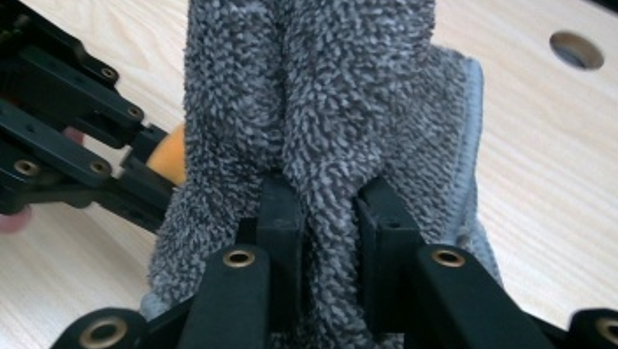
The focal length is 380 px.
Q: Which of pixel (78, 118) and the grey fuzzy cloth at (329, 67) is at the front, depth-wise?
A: The grey fuzzy cloth at (329, 67).
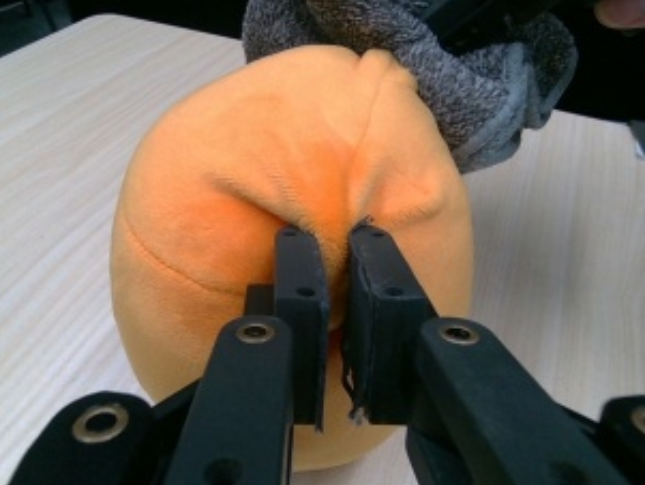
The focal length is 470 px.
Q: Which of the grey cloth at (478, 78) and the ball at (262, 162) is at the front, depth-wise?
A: The ball.
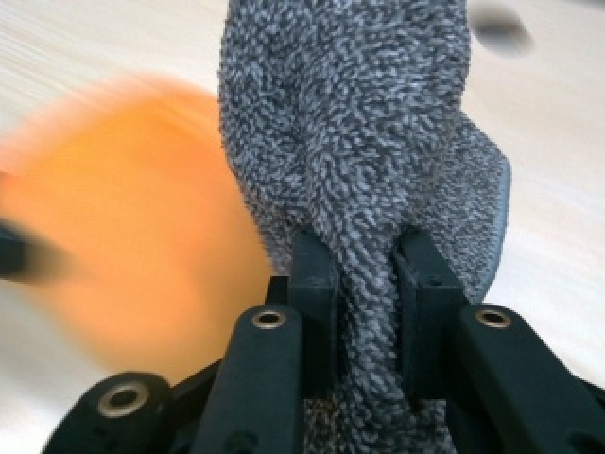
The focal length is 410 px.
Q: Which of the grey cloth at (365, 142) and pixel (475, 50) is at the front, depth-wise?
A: The grey cloth at (365, 142).
